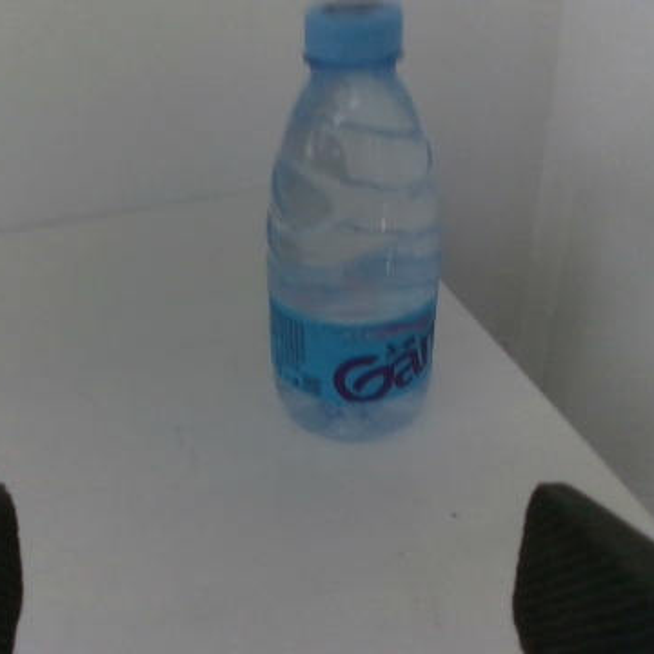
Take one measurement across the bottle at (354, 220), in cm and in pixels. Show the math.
Real span: about 6.3 cm
Edges: (267, 220), (438, 220)
Span in the image = 438 - 267 = 171 px
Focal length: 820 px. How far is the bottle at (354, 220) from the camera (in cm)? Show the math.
Depth = focal length * real span / span in the image = 820 * 6.3 / 171 = 30.2 cm
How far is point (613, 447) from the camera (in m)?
0.521
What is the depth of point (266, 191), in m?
0.546
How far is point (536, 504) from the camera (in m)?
0.111
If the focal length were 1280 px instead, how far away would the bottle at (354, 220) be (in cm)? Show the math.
Depth = focal length * real span / span in the image = 1280 * 6.3 / 171 = 47.2 cm
